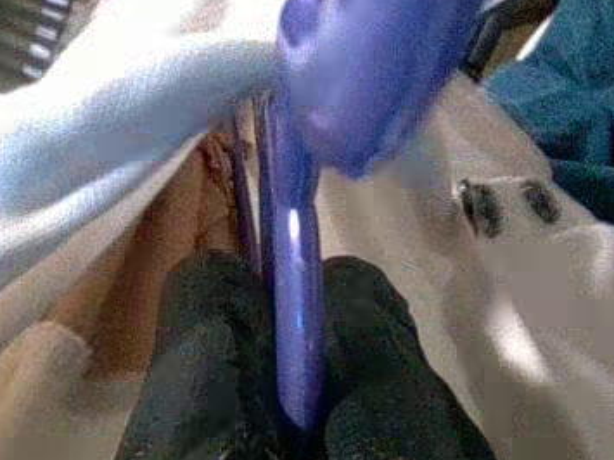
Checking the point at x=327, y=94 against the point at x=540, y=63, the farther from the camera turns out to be the point at x=540, y=63.
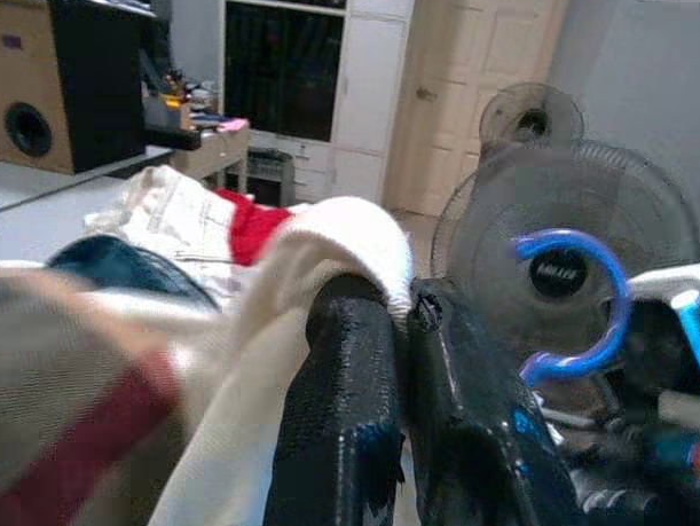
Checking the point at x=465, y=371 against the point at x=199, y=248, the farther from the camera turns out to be the point at x=199, y=248.
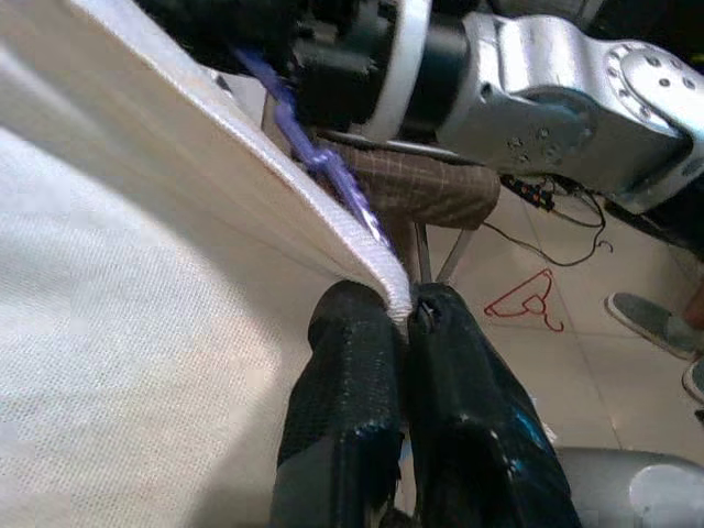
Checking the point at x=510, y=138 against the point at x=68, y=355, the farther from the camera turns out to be the point at x=510, y=138.
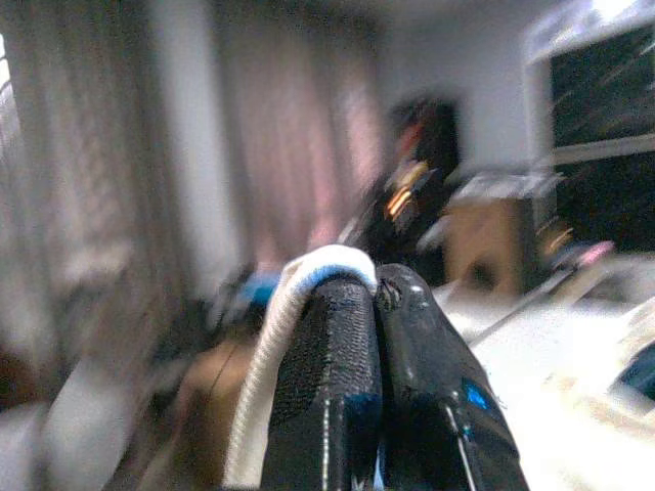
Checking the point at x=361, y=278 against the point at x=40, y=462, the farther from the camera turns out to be the point at x=40, y=462.
